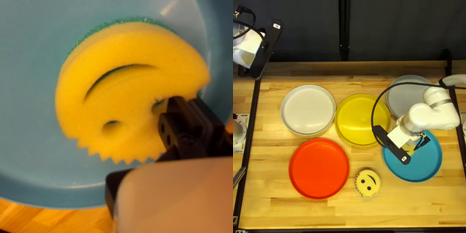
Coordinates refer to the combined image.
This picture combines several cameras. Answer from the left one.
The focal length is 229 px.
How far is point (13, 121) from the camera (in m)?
0.199
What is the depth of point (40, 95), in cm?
18.7
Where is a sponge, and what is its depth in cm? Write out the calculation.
Position in the image: (125, 97)
Edge pixels: (87, 148), (164, 28)
Span in the image = sqrt((164 - 87)^2 + (148 - 28)^2) = 143 px
True span ≈ 9.6 cm
Depth = focal length * true span / span in the image = 229 * 9.6 / 143 = 15.4 cm
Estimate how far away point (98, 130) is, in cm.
16.2
